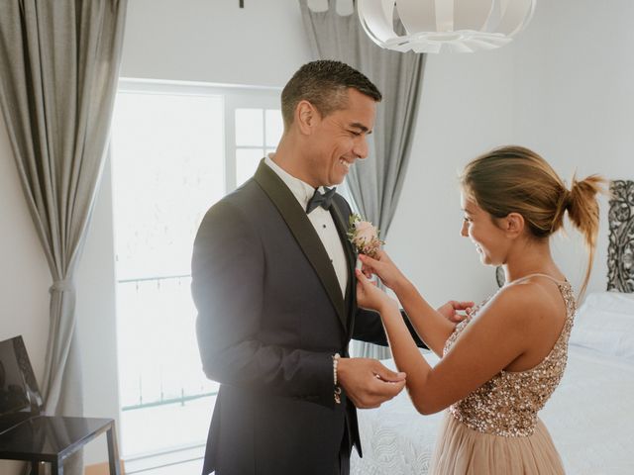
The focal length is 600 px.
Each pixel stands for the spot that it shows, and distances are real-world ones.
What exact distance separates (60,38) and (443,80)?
253 centimetres

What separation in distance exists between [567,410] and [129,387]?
144 inches

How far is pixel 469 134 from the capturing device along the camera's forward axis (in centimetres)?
443

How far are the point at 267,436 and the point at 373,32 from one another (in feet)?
4.05

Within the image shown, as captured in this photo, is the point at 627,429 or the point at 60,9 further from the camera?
the point at 60,9

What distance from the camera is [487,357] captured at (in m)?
1.43

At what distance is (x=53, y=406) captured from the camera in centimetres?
304

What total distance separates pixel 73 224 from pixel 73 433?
1049mm

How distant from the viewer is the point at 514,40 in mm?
4484

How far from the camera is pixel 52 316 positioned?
306 centimetres

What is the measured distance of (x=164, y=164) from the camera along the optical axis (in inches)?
197

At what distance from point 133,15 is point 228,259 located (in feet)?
7.83

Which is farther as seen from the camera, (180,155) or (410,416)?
(180,155)

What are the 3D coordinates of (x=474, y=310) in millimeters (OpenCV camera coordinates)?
(441, 205, 1688)

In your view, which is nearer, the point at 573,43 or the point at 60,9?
the point at 60,9

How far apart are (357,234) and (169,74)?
2193mm

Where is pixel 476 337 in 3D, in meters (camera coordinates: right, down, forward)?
(0.38, 0.24, 1.43)

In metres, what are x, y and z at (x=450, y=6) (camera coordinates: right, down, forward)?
(0.37, -0.64, 1.66)

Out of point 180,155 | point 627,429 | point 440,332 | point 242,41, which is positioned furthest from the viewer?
point 180,155

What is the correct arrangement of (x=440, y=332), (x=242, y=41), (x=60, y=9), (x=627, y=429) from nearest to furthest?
1. (x=440, y=332)
2. (x=627, y=429)
3. (x=60, y=9)
4. (x=242, y=41)

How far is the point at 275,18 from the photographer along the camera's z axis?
3.61 metres

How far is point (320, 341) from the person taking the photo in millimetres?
1471

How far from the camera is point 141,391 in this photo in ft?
16.6
